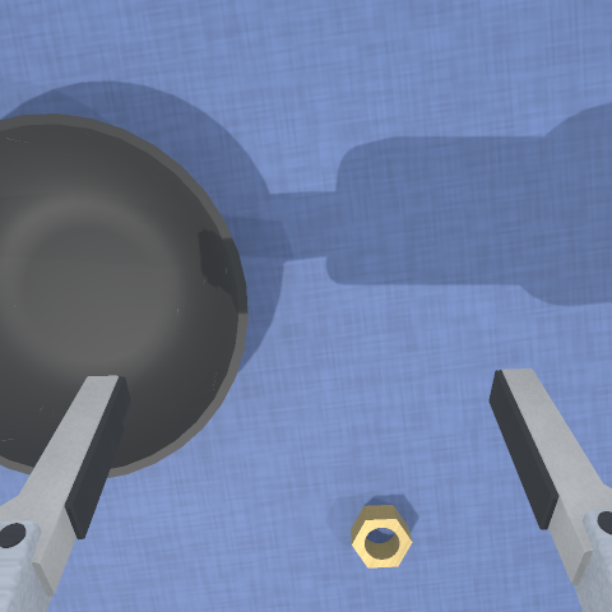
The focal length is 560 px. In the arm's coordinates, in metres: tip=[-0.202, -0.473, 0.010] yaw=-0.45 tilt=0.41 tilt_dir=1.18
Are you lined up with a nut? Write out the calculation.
Nut: pixel (388, 548)
Where the gripper would land: (315, 331)
Offset right in the picture ≈ 0.027 m
Offset up in the picture ≈ -0.084 m
Picture right, in the arm's axes = (cos(yaw), sin(yaw)) = (cos(-0.45), sin(-0.45)) = (0.900, -0.435)
Picture up, in the arm's axes = (-sin(yaw), cos(yaw)) = (0.435, 0.900)
Move = offset right × picture right + offset up × picture up = 0.027 × (0.900, -0.435) + (-0.084) × (0.435, 0.900) = (-0.012, -0.087) m
Target = tip + move = (-0.202, -0.473) + (-0.012, -0.087) = (-0.214, -0.560) m
Distance to move = √((-0.012)² + (-0.087)²) = 0.088 m
Lined up (within 0.02 m)? 0.088 ≥ 0.02, so no
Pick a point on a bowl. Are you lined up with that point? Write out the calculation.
Bowl: pixel (68, 288)
Where the gripper would land: (315, 331)
Offset right in the picture ≈ -0.086 m
Offset up in the picture ≈ 0.017 m
Picture right, in the arm's axes = (cos(yaw), sin(yaw)) = (cos(-0.45), sin(-0.45)) = (0.900, -0.435)
Picture up, in the arm's axes = (-sin(yaw), cos(yaw)) = (0.435, 0.900)
Move = offset right × picture right + offset up × picture up = -0.086 × (0.900, -0.435) + 0.017 × (0.435, 0.900) = (-0.070, 0.053) m
Target = tip + move = (-0.202, -0.473) + (-0.070, 0.053) = (-0.272, -0.420) m
Distance to move = √((-0.070)² + 0.053²) = 0.088 m
Lined up (within 0.02 m)? 0.088 ≥ 0.02, so no
